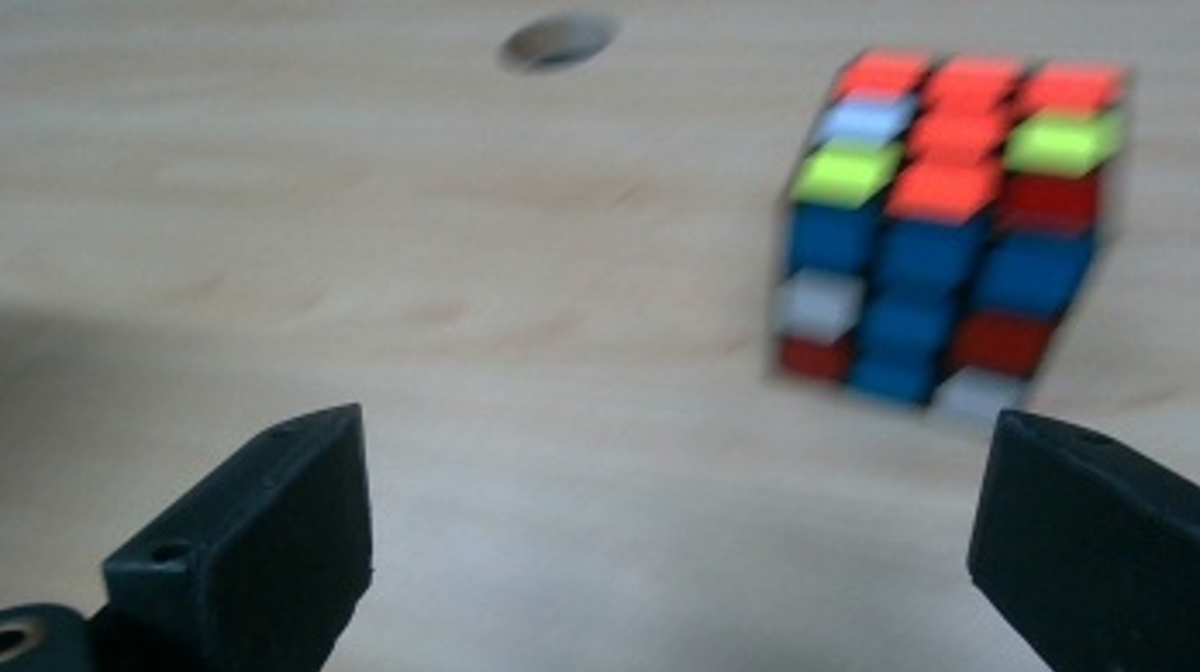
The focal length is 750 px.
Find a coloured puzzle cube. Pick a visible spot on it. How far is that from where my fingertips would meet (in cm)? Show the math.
Where the fingertips would meet: pixel (654, 456), depth ≈ 11.2 cm
Coloured puzzle cube: pixel (943, 205), depth ≈ 13.9 cm
Forward = object depth − fingertip depth = 13.9 − 11.2 = 2.7 cm
Right of the fingertips ≈ 5.6 cm
Down from the fingertips ≈ -4.5 cm
Distance = √(forward² + right² + down²) = √(2.7² + 5.6² + (-4.5)²) = 7.7 cm
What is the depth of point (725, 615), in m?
0.153
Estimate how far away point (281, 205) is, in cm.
27.5
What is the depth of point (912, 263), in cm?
14.6
